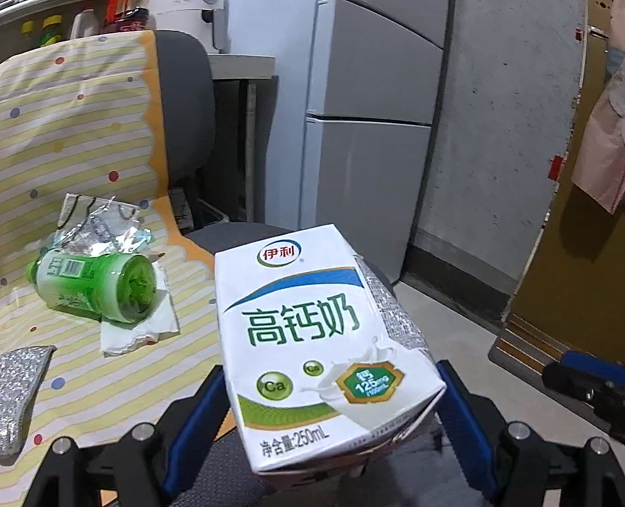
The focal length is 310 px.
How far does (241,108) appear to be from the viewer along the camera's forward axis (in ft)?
2.02

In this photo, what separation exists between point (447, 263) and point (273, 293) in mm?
1088

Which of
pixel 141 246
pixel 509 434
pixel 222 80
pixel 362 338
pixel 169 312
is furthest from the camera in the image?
pixel 222 80

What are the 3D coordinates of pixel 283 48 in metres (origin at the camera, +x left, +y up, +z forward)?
(0.069, 0.451, 0.574)

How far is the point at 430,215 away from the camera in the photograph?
42.90 inches

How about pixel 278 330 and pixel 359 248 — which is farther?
pixel 359 248

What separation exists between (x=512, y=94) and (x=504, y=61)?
113 millimetres

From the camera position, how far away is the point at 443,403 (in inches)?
3.54

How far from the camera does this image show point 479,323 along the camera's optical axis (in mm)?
993

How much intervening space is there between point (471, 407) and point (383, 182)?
780 mm

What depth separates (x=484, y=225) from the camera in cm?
94.6

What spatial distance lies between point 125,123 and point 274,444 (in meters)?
0.45

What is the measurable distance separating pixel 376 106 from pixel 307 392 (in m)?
0.70

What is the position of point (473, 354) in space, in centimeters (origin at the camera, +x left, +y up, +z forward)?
(-51.3, -31.3, 85.8)

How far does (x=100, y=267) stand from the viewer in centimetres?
24.6

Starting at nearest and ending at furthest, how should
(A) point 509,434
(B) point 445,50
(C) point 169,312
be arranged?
(A) point 509,434, (C) point 169,312, (B) point 445,50

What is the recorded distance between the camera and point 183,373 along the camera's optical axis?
21.9 centimetres

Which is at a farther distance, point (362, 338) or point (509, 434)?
point (362, 338)

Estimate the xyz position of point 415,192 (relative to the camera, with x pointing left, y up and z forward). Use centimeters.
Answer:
(-33.2, 20.5, 96.9)

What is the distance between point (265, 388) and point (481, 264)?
1.09m

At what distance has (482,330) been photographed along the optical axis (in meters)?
0.96

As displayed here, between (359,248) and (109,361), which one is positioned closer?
(109,361)

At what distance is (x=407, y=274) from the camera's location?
1206 millimetres
